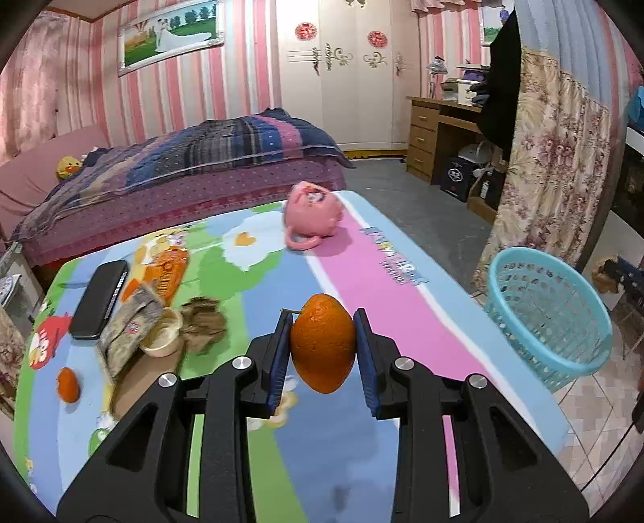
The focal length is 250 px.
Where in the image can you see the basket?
(543, 317)

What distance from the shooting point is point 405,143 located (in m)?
2.575

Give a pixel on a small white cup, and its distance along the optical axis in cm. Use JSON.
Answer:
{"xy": [162, 338], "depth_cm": 21.7}

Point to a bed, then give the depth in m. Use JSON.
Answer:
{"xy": [181, 169], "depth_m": 0.902}

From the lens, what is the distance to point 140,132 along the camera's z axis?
2.104 meters

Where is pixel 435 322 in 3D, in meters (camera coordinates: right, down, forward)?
(0.124, 0.072, 0.245)

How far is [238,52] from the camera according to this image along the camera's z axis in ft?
6.494

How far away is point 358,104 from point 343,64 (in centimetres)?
47.2

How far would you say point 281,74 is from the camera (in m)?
1.828

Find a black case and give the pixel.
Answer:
(99, 297)

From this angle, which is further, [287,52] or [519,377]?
[287,52]

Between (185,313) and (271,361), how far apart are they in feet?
0.583

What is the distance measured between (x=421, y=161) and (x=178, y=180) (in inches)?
74.60

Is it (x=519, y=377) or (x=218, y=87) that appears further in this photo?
(x=218, y=87)

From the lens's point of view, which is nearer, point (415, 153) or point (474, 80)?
point (474, 80)

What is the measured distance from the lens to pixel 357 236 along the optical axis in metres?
0.375

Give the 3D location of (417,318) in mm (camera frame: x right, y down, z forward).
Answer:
(104, 67, 252)

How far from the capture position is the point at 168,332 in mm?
224

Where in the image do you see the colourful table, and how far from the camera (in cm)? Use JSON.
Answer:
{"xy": [386, 281], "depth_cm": 29.7}

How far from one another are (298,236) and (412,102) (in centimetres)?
212.5

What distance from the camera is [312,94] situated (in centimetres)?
203.0

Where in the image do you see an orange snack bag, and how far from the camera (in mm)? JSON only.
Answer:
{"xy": [165, 269], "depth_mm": 310}

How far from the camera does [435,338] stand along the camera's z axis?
0.229 meters
